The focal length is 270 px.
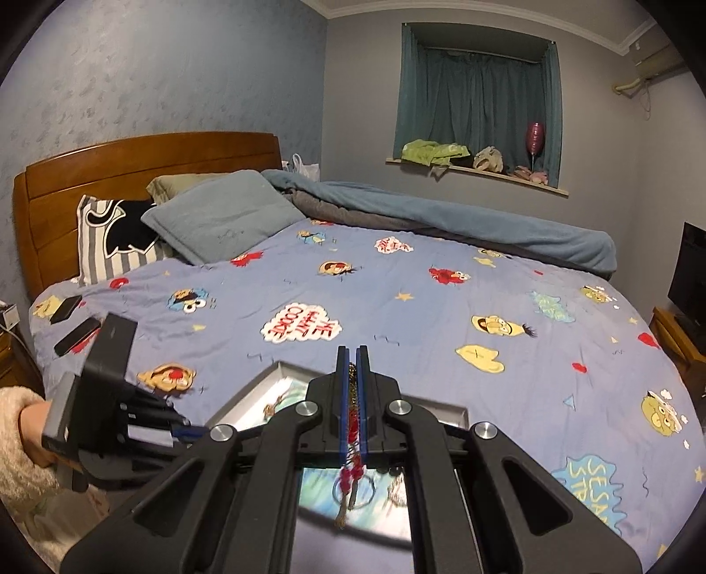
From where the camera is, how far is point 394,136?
81.63 inches

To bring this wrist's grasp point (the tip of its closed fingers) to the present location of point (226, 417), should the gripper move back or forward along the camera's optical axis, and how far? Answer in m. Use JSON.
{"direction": "forward", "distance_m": 0.179}

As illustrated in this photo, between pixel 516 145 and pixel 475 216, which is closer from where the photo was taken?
pixel 475 216

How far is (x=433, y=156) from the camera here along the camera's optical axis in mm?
1962

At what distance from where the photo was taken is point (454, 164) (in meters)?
1.973

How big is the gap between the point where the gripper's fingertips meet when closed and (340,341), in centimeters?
38.6

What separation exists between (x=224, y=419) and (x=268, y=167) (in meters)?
1.761

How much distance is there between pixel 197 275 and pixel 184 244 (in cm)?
19.6

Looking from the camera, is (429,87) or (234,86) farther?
(429,87)

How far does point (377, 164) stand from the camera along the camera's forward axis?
223.9 cm

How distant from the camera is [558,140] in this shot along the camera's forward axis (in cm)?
146.9

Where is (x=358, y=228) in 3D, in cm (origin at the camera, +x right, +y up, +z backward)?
(4.3, 28.0, -121.8)

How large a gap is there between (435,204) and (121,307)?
1.265 meters

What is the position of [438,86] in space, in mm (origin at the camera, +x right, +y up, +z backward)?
(911, 2073, -2082)

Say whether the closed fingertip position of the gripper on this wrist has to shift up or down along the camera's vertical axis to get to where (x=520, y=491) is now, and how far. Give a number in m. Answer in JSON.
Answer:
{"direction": "down", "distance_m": 0.017}

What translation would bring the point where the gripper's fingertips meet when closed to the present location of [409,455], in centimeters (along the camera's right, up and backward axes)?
(1.6, -0.9, 6.5)

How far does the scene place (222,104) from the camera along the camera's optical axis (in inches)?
49.68

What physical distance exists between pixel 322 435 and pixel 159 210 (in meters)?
1.114

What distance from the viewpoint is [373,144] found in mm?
2175

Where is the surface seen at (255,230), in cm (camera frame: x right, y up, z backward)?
(-37.6, 23.8, -102.9)

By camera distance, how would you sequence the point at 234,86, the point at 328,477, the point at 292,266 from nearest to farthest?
the point at 328,477 → the point at 292,266 → the point at 234,86

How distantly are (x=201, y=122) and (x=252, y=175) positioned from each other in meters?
0.530

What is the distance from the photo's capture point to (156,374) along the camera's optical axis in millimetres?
375

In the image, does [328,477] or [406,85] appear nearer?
[328,477]

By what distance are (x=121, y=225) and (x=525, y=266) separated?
1.586 metres

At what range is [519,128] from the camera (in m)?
1.958

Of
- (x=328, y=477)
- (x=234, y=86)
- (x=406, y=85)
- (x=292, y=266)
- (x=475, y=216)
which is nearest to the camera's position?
(x=328, y=477)
